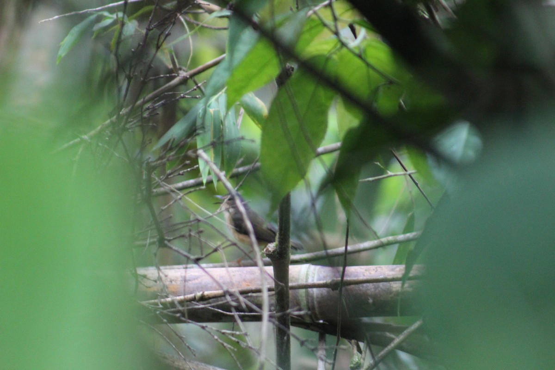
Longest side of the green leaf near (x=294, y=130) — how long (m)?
0.182 m
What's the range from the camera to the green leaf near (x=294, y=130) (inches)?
30.4 in
